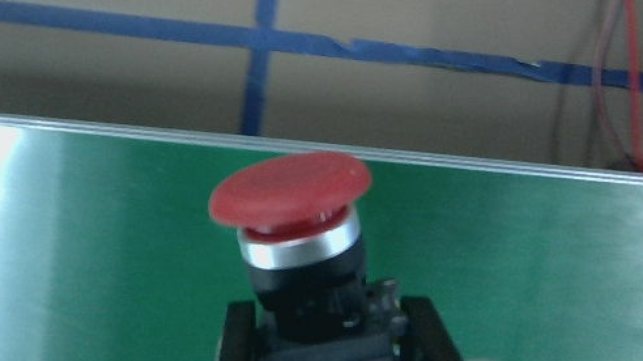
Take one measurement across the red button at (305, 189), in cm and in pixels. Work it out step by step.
Physical size ~ 3.9 cm
Edge pixels: (210, 207), (372, 178)
Apparent size = sqrt((372 - 210)**2 + (207 - 178)**2) = 165 px
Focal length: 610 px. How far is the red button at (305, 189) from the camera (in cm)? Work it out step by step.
Distance from the camera = focal length * physical size / apparent size = 610 * 3.9 / 165 = 14.4 cm
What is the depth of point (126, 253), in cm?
22.5
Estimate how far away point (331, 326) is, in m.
0.143
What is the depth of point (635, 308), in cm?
23.1
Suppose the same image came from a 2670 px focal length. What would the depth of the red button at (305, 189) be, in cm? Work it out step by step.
Distance from the camera = focal length * physical size / apparent size = 2670 * 3.9 / 165 = 63.1 cm
